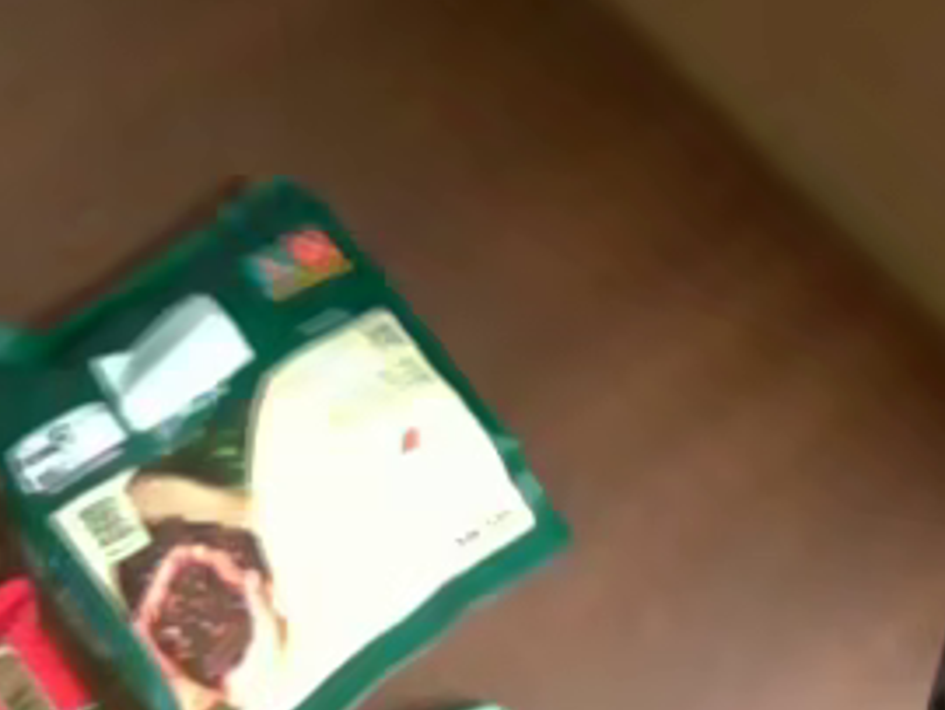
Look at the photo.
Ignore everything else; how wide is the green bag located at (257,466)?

196mm

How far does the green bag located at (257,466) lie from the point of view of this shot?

493mm

